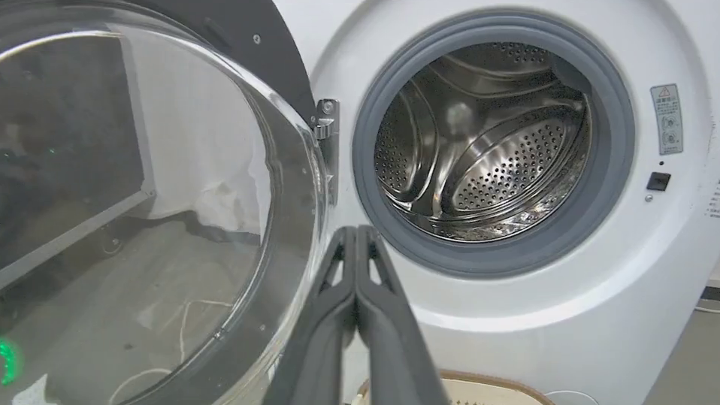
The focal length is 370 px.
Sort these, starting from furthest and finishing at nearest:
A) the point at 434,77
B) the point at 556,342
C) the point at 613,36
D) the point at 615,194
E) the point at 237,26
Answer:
the point at 434,77 > the point at 556,342 > the point at 615,194 > the point at 613,36 > the point at 237,26

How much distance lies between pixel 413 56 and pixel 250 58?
193 mm

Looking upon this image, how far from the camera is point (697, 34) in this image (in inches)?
13.93

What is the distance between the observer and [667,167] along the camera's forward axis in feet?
1.377

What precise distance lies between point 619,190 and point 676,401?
0.579 metres

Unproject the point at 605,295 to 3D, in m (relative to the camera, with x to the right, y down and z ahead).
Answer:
(0.328, 0.125, 0.476)

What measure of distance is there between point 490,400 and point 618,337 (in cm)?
20.7

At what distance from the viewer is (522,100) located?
2.513ft

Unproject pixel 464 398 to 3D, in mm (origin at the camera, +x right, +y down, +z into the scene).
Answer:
(162, 309, 559)

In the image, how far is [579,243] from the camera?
47.5 centimetres

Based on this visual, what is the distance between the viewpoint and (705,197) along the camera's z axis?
1.327 ft

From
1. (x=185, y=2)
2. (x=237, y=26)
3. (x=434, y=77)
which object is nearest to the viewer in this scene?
(x=185, y=2)

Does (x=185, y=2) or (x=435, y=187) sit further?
(x=435, y=187)

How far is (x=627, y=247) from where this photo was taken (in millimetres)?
461

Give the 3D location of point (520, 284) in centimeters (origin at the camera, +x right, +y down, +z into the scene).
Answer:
(22.5, 11.6, 50.9)

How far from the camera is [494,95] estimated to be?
76.4 cm

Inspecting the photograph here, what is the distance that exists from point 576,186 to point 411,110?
1.352 ft

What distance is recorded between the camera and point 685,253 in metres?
0.433

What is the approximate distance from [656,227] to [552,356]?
0.229m

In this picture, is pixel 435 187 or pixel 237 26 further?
pixel 435 187

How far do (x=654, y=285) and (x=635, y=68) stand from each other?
0.273 m

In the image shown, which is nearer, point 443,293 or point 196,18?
point 196,18

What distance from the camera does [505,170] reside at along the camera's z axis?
81.2 centimetres
